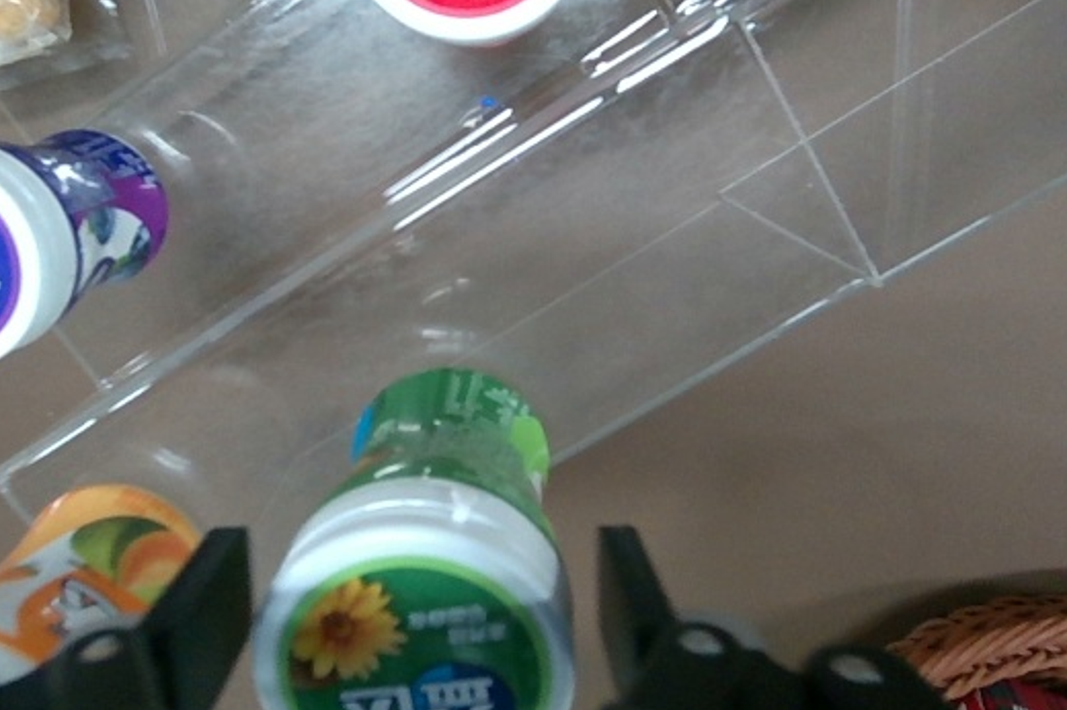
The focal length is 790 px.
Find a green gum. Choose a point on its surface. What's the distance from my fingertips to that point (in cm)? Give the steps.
Where the fingertips would meet: at (429, 550), depth ≈ 15.5 cm
Green gum: at (425, 596), depth ≈ 12.6 cm
Forward = object depth - fingertip depth = 12.6 - 15.5 = -2.9 cm
Right of the fingertips ≈ 0.1 cm
Down from the fingertips ≈ -0.2 cm
Total distance = sqrt(forward^2 + right^2 + down^2) = sqrt((-2.9)^2 + 0.1^2 + (-0.2)^2) = 2.9 cm
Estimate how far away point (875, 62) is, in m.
0.323
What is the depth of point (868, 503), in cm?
36.6
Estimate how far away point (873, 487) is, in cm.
36.4
